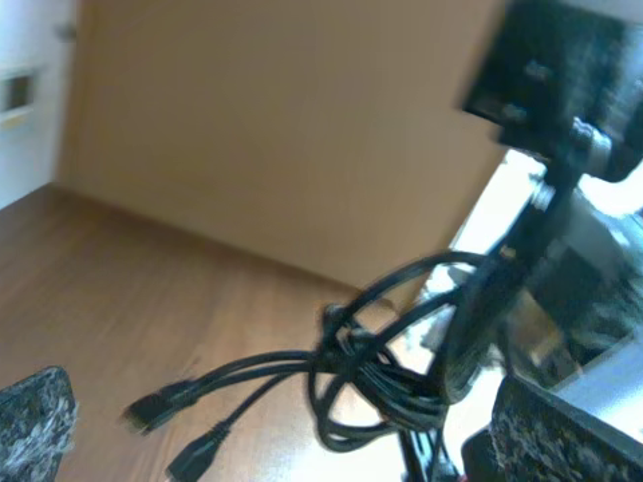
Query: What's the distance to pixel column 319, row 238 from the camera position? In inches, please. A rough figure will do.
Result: 38 in
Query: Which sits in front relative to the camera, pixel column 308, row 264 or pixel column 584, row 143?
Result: pixel column 584, row 143
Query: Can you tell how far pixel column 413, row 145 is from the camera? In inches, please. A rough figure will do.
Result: 34 in
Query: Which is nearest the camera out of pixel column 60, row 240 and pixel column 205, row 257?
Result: pixel column 60, row 240
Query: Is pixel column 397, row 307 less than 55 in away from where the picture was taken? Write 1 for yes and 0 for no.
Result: 1
